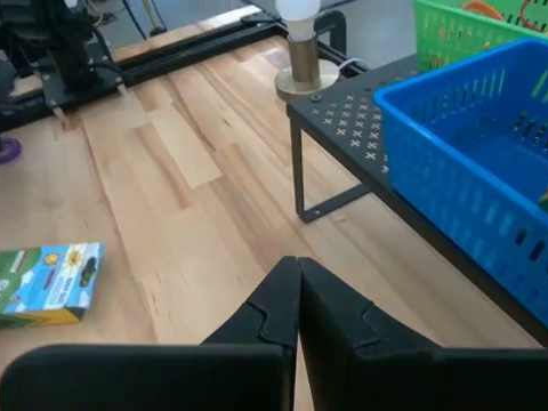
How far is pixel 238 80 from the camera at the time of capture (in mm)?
608

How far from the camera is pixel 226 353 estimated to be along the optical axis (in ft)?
0.112

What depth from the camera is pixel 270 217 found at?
0.396 m

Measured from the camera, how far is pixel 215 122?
531 mm

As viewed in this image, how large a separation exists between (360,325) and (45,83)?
0.725 m

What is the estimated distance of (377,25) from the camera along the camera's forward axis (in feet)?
8.735

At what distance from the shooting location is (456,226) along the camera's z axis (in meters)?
0.171

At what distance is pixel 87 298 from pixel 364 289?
9.68 inches

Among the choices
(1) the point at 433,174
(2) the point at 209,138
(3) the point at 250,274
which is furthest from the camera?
(2) the point at 209,138

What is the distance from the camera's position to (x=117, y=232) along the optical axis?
0.405 m

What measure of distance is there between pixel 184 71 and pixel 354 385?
0.674 m

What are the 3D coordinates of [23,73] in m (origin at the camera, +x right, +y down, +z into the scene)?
(-0.492, -0.259, 0.715)

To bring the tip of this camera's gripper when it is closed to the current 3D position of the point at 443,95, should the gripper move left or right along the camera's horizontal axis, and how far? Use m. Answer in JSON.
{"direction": "right", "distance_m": 0.081}

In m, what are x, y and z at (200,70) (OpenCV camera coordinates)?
(-0.129, -0.238, 0.650)

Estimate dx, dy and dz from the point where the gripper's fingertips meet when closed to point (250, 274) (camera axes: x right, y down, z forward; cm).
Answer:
(-3.1, 4.6, 24.0)

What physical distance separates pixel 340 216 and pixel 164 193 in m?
0.207

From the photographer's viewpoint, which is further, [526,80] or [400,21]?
[400,21]

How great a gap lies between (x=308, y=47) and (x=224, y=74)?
6.95 inches

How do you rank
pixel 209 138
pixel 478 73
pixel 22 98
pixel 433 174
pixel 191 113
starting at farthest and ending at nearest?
pixel 22 98 → pixel 191 113 → pixel 209 138 → pixel 478 73 → pixel 433 174

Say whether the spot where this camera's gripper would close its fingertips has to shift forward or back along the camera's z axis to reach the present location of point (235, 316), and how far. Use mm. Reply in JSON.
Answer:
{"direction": "back", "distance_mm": 41}

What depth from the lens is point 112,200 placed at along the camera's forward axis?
0.442 m

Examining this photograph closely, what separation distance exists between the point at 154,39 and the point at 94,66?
183 millimetres

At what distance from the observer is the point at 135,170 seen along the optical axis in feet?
1.558

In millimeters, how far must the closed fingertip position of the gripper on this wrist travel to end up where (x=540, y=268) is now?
94

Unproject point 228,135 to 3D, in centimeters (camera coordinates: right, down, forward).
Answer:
(-6.2, -9.6, 50.6)

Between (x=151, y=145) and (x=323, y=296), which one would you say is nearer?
(x=323, y=296)

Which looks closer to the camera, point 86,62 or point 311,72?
point 311,72
